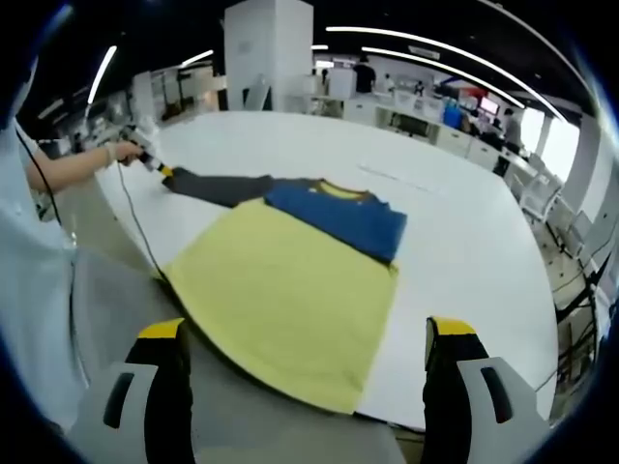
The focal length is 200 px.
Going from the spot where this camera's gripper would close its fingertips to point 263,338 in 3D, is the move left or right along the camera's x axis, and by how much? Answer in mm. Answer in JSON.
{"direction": "left", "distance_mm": 66}

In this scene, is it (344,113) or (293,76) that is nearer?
(344,113)

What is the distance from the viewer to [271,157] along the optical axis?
643 mm

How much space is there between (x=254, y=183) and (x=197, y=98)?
6.40 m

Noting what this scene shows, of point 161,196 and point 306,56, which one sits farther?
point 306,56

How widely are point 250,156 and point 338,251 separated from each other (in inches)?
19.35

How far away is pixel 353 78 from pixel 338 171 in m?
2.26

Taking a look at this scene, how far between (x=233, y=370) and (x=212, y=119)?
1.58 metres

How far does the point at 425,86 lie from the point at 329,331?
6.93 meters

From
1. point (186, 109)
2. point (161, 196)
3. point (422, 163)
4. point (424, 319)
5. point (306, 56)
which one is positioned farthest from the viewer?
point (186, 109)

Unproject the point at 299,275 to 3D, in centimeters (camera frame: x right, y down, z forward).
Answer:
(-1.0, 6.7, 31.0)

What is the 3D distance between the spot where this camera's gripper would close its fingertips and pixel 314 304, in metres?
0.15

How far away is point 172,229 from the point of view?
15.00 inches

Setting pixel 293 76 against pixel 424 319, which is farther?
pixel 293 76

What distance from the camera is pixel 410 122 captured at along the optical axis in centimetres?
263.5

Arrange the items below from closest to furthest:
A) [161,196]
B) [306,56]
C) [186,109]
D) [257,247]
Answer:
1. [257,247]
2. [161,196]
3. [306,56]
4. [186,109]

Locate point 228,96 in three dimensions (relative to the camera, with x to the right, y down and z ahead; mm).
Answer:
(-1272, -2247, 2661)

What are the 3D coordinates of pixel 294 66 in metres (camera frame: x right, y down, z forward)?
(-0.172, -2.483, 2.316)

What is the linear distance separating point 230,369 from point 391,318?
0.747 ft

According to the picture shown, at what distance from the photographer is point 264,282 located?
0.30m

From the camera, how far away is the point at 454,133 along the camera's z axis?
5.349 feet

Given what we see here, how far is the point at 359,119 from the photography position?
214.4 centimetres

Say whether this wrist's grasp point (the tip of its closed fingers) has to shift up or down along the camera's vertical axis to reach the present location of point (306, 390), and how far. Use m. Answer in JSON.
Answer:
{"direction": "down", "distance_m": 0.127}

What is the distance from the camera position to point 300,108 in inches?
109.56

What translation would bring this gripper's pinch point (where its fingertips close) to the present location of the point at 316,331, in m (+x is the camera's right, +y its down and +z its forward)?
(0.003, 0.073, 0.118)

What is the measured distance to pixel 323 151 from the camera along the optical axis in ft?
2.26

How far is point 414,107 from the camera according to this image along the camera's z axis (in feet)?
5.90
